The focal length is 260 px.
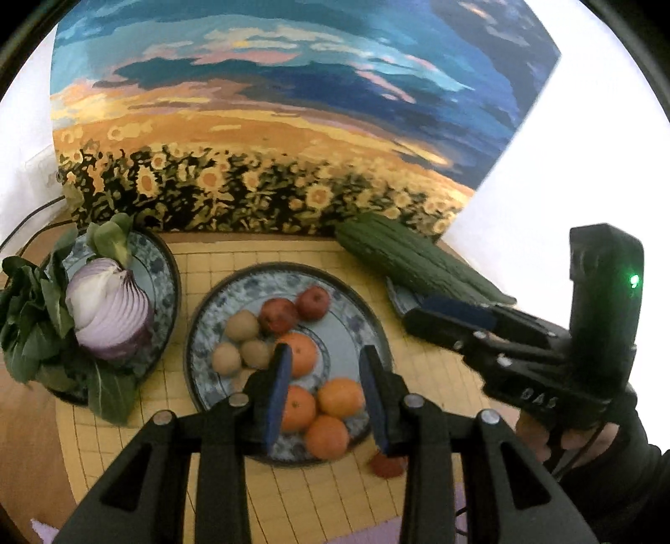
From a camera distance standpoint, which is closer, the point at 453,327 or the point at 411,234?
the point at 453,327

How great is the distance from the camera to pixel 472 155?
0.795 feet

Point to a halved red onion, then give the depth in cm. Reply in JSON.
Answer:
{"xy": [111, 309], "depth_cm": 12.7}

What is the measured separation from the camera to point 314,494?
0.157m

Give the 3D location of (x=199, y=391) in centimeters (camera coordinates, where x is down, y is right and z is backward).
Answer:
(7.6, -9.0, -15.9)

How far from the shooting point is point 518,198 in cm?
28.5

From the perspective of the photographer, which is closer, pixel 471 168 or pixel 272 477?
pixel 272 477

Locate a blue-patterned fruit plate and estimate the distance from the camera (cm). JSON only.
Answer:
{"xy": [356, 330], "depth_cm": 24.1}

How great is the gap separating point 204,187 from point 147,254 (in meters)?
0.083

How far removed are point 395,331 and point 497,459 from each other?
0.224 metres

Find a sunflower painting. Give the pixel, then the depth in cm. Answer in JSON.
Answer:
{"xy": [272, 125], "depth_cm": 17.8}

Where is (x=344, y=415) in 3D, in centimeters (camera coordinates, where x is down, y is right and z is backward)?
(9.8, 1.6, -17.6)

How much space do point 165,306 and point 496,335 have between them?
267 mm

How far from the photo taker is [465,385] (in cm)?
26.6

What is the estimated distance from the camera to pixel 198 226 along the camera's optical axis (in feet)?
0.785

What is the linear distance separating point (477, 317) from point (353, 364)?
11.6 cm

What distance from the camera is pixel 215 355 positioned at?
0.559 ft

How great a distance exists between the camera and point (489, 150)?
0.238 m

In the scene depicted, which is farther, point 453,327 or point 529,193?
point 529,193

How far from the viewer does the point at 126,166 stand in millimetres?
157
